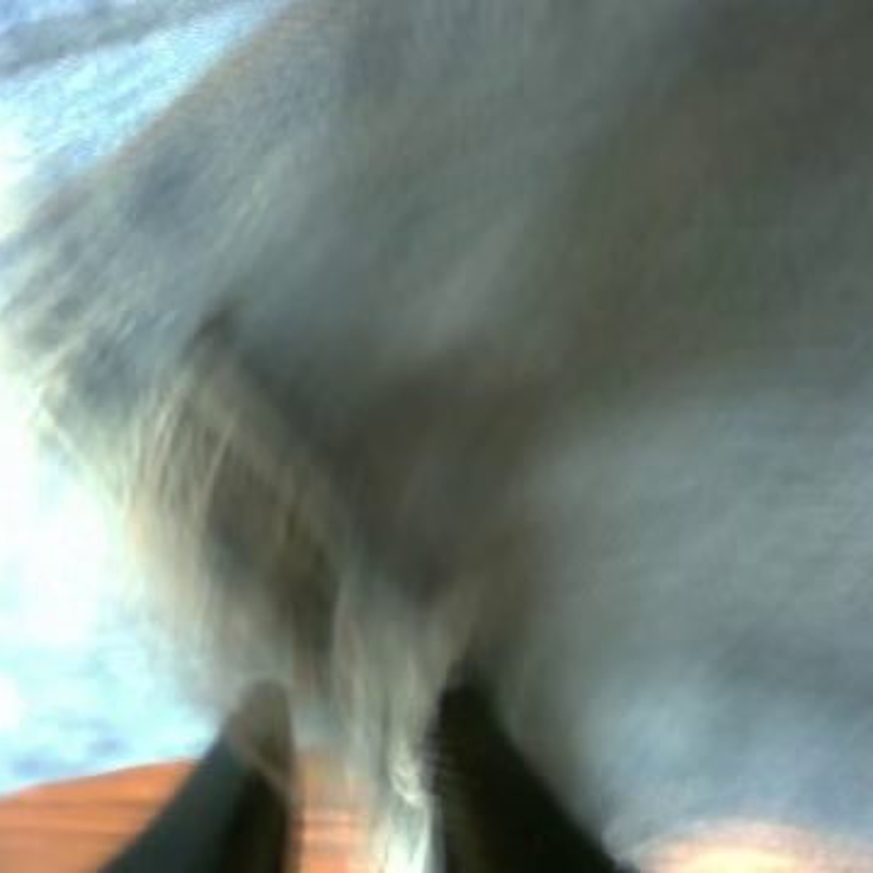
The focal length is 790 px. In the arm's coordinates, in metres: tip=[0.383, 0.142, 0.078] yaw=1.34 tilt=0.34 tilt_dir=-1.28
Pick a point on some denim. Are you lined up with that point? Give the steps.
Denim: pixel (677, 265)
Where the gripper would land: (483, 386)
Error right in the image ≈ 0.031 m
Error up in the image ≈ 0.030 m
Image right, in the arm's axes = (cos(yaw), sin(yaw)) = (cos(1.34), sin(1.34)) = (0.229, 0.973)
Image up, in the arm's axes = (-sin(yaw), cos(yaw)) = (-0.973, 0.229)
Move = error right · image right + error up · image up = 0.031 · (0.229, 0.973) + 0.030 · (-0.973, 0.229) = (-0.022, 0.037) m
Goal = tip + move = (0.383, 0.142) + (-0.022, 0.037) = (0.361, 0.179) m
Distance to move = √((-0.022)² + 0.037²) = 0.043 m
Lined up (within 0.02 m)? 0.043 ≥ 0.02, so no
